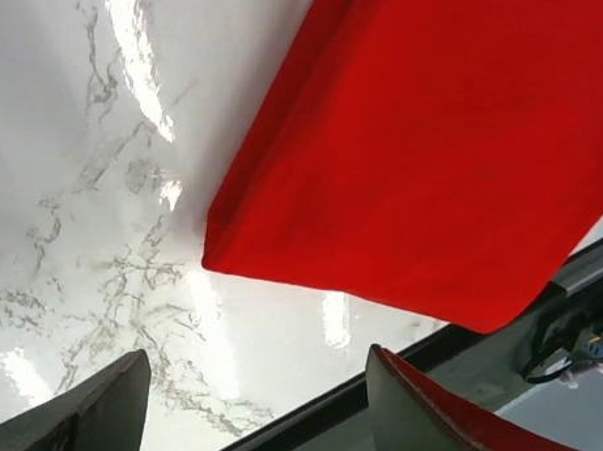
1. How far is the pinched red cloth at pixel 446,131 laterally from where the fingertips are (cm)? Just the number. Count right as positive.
+7.6
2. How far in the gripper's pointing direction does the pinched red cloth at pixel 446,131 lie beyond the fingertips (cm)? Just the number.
10.1
